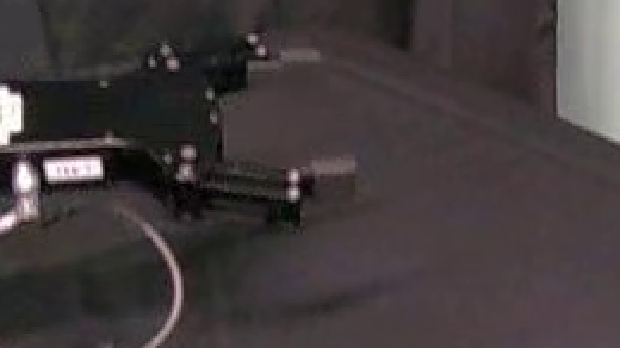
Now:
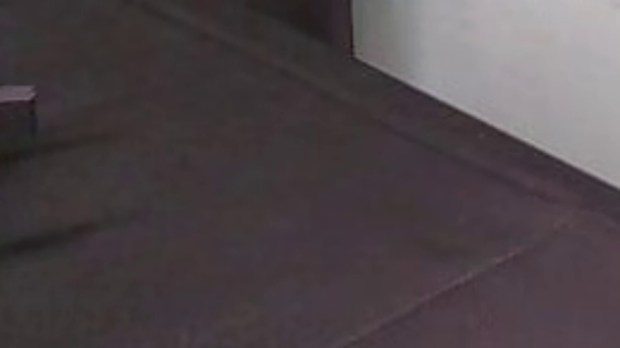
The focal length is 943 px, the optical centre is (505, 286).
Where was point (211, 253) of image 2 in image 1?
[489, 313]
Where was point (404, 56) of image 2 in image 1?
[597, 118]
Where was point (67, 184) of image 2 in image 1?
[346, 249]
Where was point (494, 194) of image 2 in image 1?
out of view
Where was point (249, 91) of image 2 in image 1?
[490, 160]
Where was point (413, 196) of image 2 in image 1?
out of view
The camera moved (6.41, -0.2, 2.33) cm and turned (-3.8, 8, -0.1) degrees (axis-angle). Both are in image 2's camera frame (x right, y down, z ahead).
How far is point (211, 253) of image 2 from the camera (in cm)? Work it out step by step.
Match in image 1: (489, 313)
Lens distortion: small
Corrected for the turn = (489, 313) rotated by (3.8, -8, 0.1) degrees = (356, 250)
Shift in x = 356 - 211 = 145 px
Pixels from centre = 356 - 505 = -149 px
Depth = (focal length * move right - pixels from centre * move ahead) / shift = (943 * 6.41 - (-149) * 2.33) / 145 = (6044.63 - (-347.17)) / 145 = 6391.8 / 145 = 44.1 cm
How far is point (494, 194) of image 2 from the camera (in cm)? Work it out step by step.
Match in image 1: out of view, so can't triangulate
Depth by eye ~ 50.1 cm
